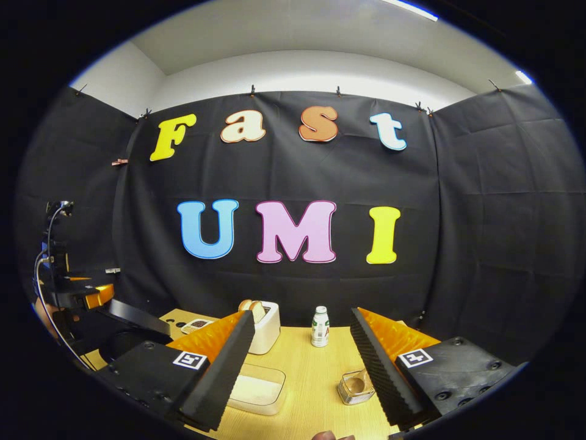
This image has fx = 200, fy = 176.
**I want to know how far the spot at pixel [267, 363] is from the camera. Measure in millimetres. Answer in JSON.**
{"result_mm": 486}

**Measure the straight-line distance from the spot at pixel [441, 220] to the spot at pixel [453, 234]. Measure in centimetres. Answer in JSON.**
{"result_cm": 12.2}

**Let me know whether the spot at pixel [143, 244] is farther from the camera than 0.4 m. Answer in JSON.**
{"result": true}

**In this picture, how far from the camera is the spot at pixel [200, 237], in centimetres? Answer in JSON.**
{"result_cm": 88.2}

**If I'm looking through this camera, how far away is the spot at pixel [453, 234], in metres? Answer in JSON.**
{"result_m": 0.802}

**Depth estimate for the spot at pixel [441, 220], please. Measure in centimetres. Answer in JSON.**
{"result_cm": 88.5}

